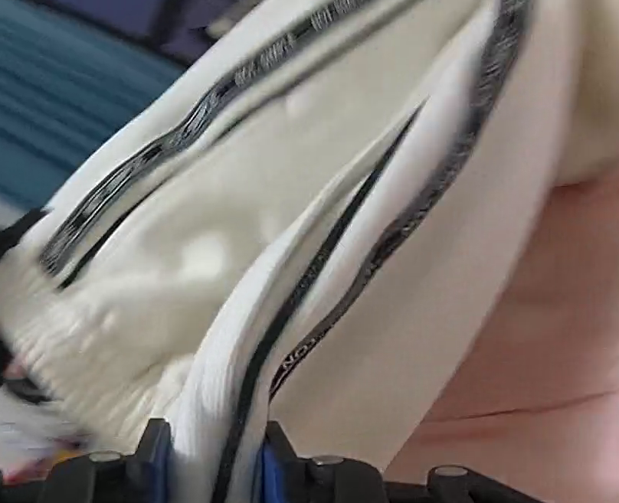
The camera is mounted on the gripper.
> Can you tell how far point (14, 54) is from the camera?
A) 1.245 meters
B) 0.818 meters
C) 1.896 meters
C
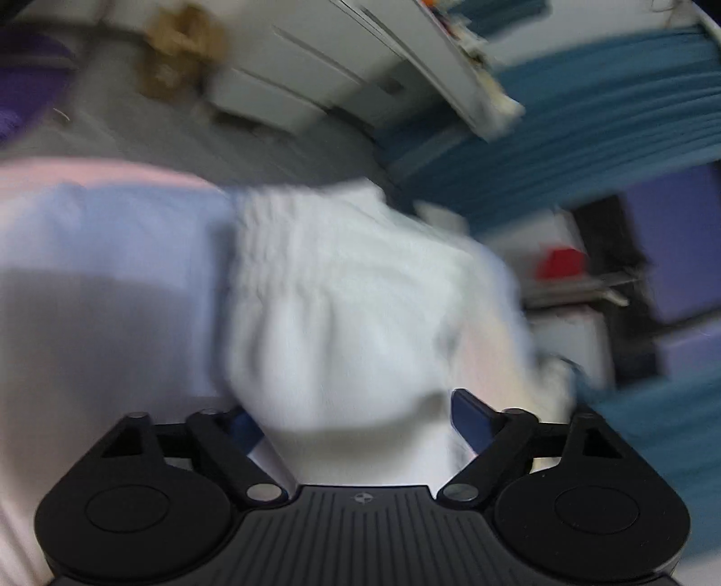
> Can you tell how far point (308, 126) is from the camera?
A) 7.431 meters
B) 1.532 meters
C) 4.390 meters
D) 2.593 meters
B
